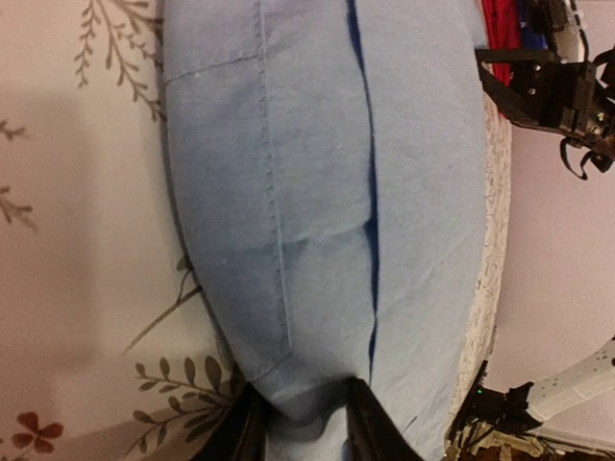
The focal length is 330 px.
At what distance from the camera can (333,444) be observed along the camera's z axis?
0.334ft

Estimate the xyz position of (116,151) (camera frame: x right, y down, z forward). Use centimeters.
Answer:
(-3.8, -1.5, 5.7)

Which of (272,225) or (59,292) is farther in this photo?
(272,225)

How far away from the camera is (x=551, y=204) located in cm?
53.1

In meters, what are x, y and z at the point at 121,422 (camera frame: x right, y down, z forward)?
(-0.044, 0.047, 0.061)

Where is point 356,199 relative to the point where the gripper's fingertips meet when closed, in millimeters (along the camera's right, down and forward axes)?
(15, -60, 4)

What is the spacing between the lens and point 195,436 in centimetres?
7.8

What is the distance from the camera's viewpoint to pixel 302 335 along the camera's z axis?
0.086m

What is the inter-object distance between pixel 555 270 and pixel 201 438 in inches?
28.75

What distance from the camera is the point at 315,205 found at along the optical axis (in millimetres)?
85

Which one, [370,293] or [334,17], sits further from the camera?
[370,293]

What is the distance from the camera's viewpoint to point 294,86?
7.6 cm

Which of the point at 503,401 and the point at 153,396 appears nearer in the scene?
the point at 153,396

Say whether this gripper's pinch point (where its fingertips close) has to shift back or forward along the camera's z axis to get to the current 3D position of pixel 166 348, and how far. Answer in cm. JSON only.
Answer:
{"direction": "back", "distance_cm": 2.3}

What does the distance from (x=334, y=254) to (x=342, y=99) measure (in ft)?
0.147

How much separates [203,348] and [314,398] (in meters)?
0.038

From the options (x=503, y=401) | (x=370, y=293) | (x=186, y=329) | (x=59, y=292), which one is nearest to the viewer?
(x=59, y=292)

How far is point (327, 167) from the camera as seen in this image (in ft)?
0.286

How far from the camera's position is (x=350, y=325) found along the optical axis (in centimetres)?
10.0

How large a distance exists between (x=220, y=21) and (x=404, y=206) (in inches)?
3.51

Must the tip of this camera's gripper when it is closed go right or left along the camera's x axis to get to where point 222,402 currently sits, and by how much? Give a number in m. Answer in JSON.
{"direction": "left", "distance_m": 0.025}

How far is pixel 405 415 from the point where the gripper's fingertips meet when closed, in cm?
11.7

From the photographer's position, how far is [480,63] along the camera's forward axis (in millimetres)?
211

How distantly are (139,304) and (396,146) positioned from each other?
0.311 feet

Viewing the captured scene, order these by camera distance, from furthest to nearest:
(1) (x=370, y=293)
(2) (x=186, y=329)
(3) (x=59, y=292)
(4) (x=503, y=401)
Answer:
(4) (x=503, y=401) > (1) (x=370, y=293) > (2) (x=186, y=329) > (3) (x=59, y=292)

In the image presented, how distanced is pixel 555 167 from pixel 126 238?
704 millimetres

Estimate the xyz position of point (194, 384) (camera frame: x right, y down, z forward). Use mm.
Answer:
(-29, 42, 77)
